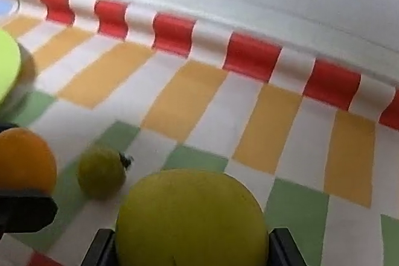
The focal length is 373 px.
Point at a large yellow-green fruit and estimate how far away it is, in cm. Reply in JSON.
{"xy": [192, 244], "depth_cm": 9.6}
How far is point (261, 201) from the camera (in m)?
0.22
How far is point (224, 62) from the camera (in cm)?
33.1
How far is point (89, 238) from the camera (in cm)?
18.7
